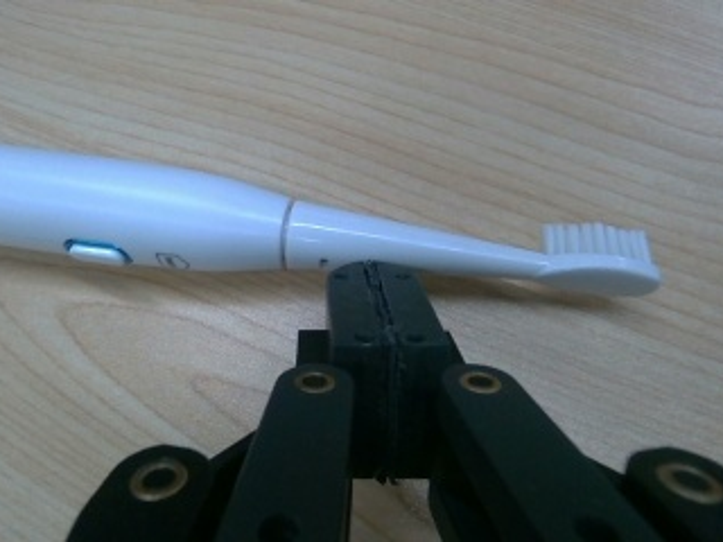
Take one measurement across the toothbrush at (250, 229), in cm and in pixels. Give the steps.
True span ≈ 1.9 cm
Edges: (245, 270), (256, 188)
Span in the image = sqrt((256 - 245)^2 + (270 - 188)^2) = 83 px
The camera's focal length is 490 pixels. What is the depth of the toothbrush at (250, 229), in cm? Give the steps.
Depth = focal length * true span / span in the image = 490 * 1.9 / 83 = 11.2 cm
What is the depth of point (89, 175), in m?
0.110
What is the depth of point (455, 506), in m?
0.067
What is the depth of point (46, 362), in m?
0.117
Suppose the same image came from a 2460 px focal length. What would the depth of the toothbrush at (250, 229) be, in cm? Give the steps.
Depth = focal length * true span / span in the image = 2460 * 1.9 / 83 = 56.3 cm
